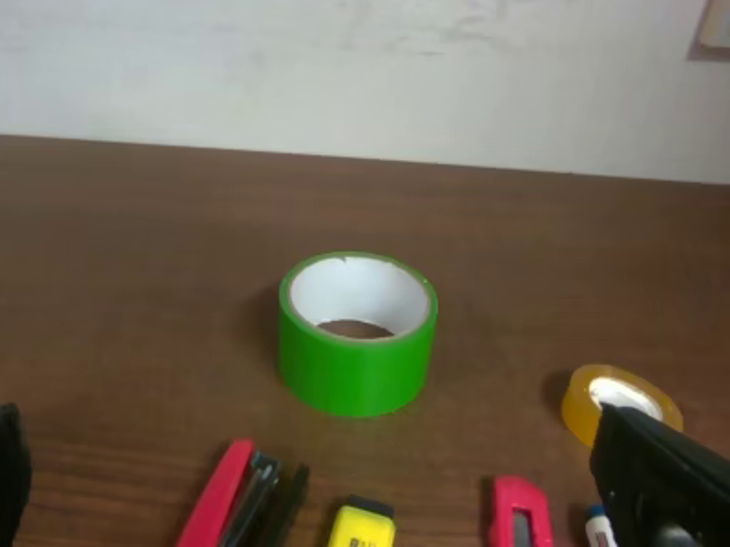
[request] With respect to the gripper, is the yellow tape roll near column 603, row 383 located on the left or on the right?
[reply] Right.
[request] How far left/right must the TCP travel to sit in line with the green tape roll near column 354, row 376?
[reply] Right: 19 mm.
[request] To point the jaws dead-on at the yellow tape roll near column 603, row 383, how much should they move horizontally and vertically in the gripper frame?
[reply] Right: 157 mm and down: 148 mm.
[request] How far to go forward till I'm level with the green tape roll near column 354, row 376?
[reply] Approximately 170 mm.
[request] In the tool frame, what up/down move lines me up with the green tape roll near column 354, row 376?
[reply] Down: 129 mm.
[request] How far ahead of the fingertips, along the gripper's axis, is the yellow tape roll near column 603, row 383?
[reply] Approximately 187 mm.
